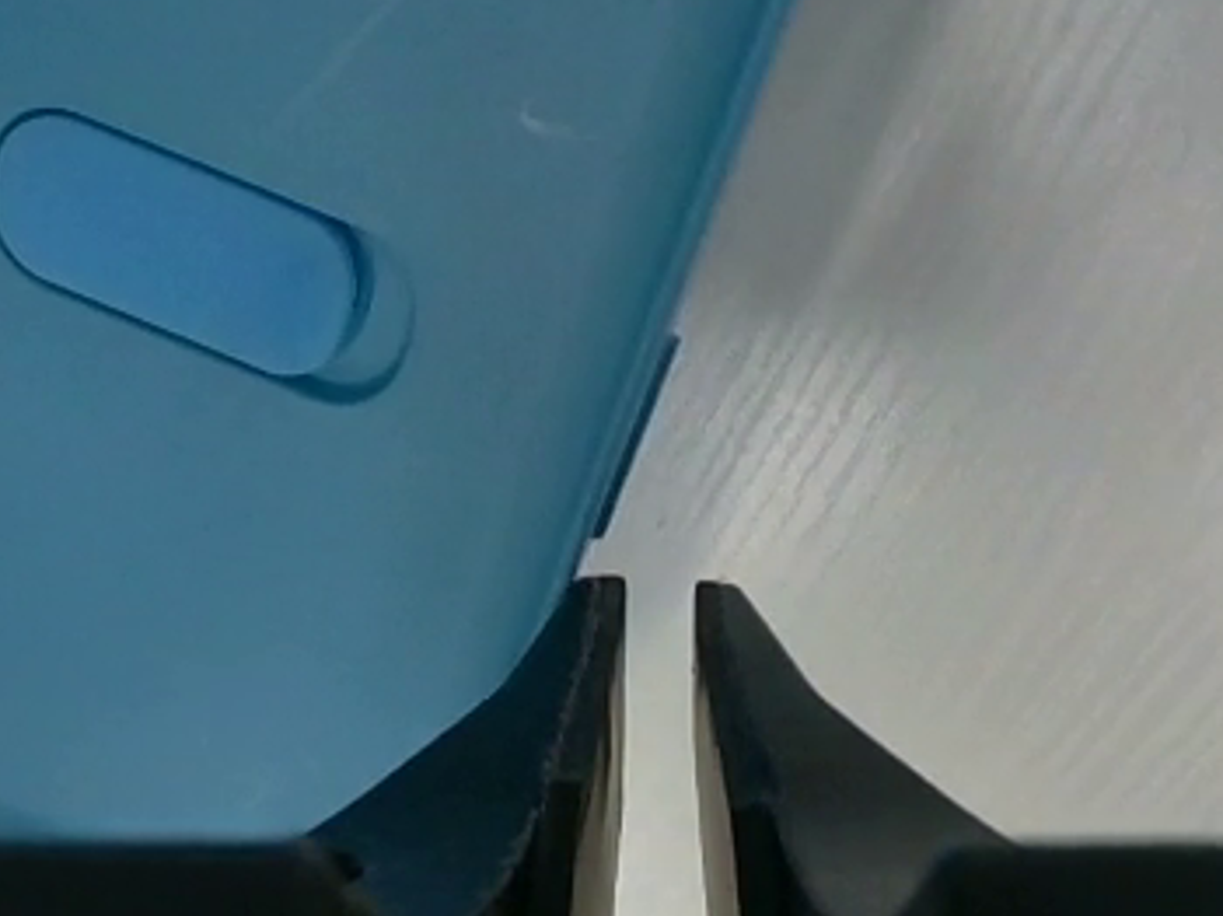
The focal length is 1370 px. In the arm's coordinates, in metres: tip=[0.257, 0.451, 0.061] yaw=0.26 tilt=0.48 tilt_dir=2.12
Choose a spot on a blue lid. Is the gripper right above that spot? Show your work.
Blue lid: pixel (54, 428)
Spot straight below the gripper: (709, 434)
Gap right in the picture ≈ -0.068 m
Gap up in the picture ≈ 0.018 m
Picture right, in the arm's axes = (cos(yaw), sin(yaw)) = (cos(0.26), sin(0.26)) = (0.966, 0.257)
Picture up, in the arm's axes = (-sin(yaw), cos(yaw)) = (-0.257, 0.966)
Move = gap right × picture right + gap up × picture up = -0.068 × (0.966, 0.257) + 0.018 × (-0.257, 0.966) = (-0.070, 0.000) m
New position = tip + move = (0.257, 0.451) + (-0.070, 0.000) = (0.187, 0.451) m
Distance to move = √((-0.070)² + 0.000²) = 0.070 m
Lined up (within 0.02 m)? 0.070 ≥ 0.02, so no
